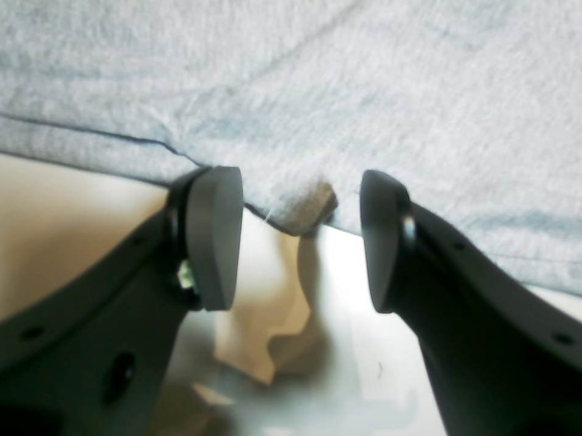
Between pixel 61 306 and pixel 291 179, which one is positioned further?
pixel 291 179

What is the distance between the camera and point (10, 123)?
0.422ft

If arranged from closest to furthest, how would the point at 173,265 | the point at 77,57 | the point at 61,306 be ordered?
the point at 61,306, the point at 173,265, the point at 77,57

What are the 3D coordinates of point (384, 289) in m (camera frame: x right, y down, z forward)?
(0.026, 0.020, 0.092)

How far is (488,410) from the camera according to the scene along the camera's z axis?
62mm

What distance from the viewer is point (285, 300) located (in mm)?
143

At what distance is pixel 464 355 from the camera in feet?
0.221

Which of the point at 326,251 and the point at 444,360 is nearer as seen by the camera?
the point at 444,360

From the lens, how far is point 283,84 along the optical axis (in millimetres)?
128

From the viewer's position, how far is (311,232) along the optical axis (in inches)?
5.70

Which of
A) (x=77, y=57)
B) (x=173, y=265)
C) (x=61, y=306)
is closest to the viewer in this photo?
(x=61, y=306)

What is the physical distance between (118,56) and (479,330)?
0.152 metres

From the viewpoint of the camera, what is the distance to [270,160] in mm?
138

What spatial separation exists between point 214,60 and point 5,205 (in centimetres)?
9.9

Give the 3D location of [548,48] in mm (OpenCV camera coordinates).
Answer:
(124, -82, 156)

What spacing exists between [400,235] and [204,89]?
0.311ft

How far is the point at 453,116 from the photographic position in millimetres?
145

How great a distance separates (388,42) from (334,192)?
0.067 m

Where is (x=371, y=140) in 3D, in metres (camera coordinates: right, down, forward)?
(0.035, -0.033, 0.142)

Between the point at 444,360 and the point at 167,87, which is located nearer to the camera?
the point at 444,360

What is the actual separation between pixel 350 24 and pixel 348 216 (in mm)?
81

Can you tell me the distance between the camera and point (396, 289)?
0.088 m
